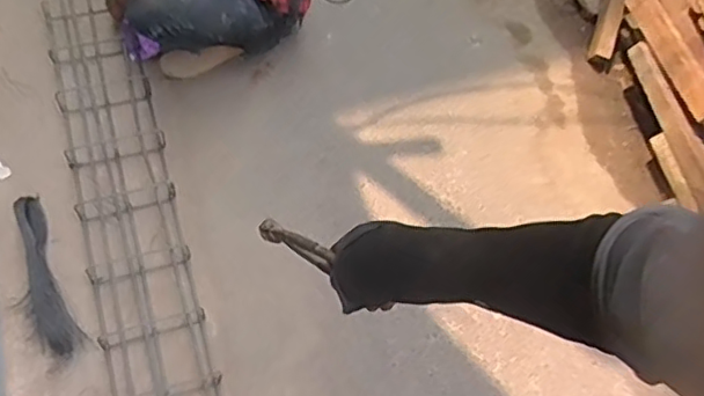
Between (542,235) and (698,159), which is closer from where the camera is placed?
(542,235)

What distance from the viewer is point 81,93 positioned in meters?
1.728

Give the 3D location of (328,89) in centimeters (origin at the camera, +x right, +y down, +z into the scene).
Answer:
(-6.8, -27.8, 180.2)

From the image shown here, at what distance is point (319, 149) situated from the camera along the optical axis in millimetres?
1751

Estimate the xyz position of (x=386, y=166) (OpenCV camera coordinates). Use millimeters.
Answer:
(80, -74, 1700)

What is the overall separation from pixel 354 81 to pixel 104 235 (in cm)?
76.0

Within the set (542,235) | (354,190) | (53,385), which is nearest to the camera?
(542,235)

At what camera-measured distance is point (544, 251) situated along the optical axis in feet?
1.695

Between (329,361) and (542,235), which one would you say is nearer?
(542,235)

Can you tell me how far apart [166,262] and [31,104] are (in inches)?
22.81

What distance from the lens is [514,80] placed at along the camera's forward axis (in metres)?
1.924

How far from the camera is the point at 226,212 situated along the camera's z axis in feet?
5.312

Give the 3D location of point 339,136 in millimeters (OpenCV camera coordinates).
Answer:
(-37, -155, 1768)

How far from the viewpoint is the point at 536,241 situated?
0.520 meters

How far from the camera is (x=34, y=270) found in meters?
1.456

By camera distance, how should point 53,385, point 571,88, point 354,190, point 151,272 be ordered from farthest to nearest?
point 571,88, point 354,190, point 151,272, point 53,385

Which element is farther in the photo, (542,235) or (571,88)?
(571,88)

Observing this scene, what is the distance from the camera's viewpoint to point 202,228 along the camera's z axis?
1566mm

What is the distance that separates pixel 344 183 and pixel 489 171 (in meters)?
0.404

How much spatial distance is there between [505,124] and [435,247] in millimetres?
1336

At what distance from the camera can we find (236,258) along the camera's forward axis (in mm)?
1554

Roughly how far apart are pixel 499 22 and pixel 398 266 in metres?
1.560

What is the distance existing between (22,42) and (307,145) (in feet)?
2.670
